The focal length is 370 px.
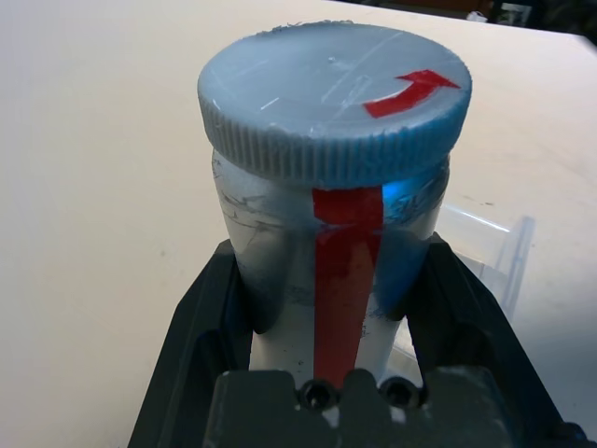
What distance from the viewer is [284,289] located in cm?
8.2

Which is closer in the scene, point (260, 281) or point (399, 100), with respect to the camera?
point (399, 100)

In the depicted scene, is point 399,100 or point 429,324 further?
point 429,324

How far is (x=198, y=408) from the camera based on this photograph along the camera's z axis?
2.79 inches

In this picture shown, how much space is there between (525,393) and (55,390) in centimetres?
18.2

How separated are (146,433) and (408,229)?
0.059 m

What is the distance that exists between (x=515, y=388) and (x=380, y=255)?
0.107ft

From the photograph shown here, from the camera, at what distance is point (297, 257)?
0.073 meters

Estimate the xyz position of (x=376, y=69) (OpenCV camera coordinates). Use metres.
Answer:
(0.014, -0.029, 0.068)

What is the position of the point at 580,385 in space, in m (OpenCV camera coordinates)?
(0.139, 0.078, 0.181)

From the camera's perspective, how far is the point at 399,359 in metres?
0.176

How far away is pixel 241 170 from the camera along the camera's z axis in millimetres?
67

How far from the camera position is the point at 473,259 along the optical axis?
236mm

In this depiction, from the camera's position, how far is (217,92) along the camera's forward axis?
65mm

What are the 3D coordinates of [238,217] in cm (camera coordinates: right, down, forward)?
(-1.2, -0.2, 7.5)

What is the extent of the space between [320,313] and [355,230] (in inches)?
1.02

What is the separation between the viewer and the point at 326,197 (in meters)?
0.064

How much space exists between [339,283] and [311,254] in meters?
0.010

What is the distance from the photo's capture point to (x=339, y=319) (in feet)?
0.281
